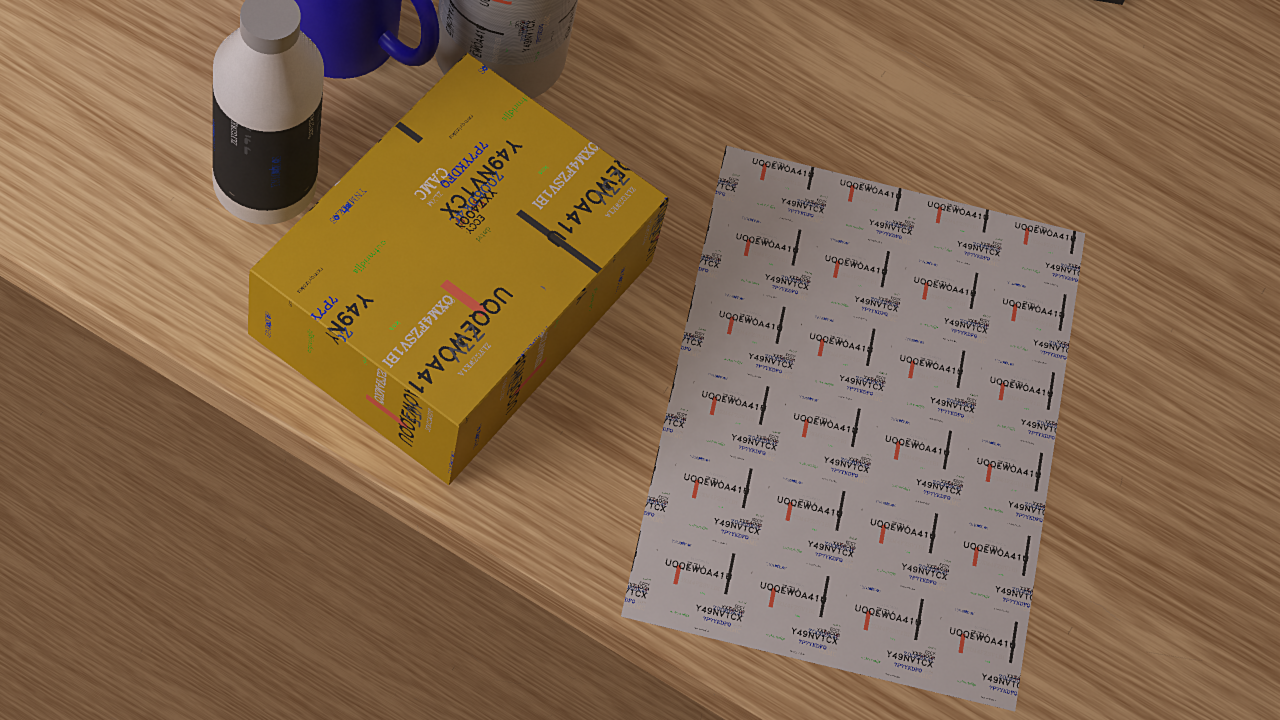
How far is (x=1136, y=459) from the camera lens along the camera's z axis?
1562 millimetres

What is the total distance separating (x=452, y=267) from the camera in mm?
1481

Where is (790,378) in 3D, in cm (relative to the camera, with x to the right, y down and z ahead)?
(8.2, 1.0, 155.7)

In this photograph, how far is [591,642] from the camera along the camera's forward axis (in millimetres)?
2411

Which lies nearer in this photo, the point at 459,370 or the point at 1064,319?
the point at 459,370

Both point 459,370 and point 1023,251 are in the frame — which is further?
point 1023,251

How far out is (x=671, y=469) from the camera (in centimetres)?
152.2

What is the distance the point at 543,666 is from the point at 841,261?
2.885 feet

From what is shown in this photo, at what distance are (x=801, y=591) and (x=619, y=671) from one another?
3.018 ft

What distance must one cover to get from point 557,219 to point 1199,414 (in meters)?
0.38

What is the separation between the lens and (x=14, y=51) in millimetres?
1589

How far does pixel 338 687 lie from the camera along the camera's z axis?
93.02 inches

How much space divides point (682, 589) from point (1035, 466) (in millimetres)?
211

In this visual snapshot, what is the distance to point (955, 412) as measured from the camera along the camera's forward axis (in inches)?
61.45

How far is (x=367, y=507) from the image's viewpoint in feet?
8.01

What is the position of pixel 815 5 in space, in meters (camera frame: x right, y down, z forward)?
(0.103, -0.207, 1.675)

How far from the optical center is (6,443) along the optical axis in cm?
242.5

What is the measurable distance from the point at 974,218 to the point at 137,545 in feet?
3.33

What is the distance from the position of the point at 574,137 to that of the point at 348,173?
0.12 m

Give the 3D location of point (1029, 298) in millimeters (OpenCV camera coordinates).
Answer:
(218, -34, 1601)

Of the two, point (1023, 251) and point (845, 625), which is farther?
point (1023, 251)
